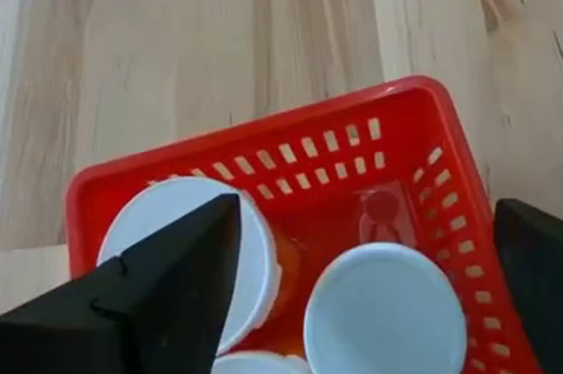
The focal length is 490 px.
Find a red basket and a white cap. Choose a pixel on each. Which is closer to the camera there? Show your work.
Red basket: at (376, 139), depth ≈ 15.1 cm
White cap: at (382, 321), depth ≈ 10.8 cm
Comparison: 10.8 < 15.1
Closer to the camera: white cap
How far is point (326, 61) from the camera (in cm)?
20.6
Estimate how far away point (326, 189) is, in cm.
17.3
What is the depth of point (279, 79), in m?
0.21
